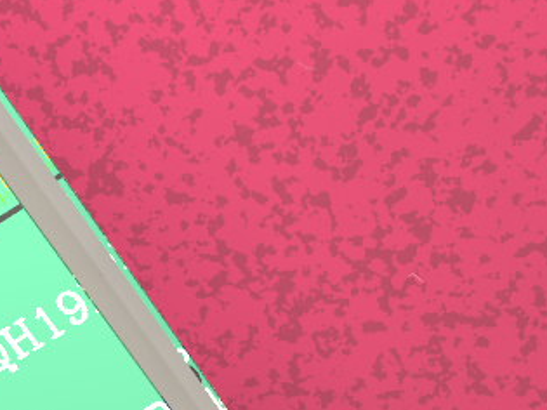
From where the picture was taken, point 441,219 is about 204 millimeters away.
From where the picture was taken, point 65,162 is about 206 millimeters away.
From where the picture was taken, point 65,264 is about 182 millimeters away.
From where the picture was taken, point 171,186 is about 206 millimeters away.
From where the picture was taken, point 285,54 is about 197 millimeters away.
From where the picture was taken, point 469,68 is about 196 millimeters away.
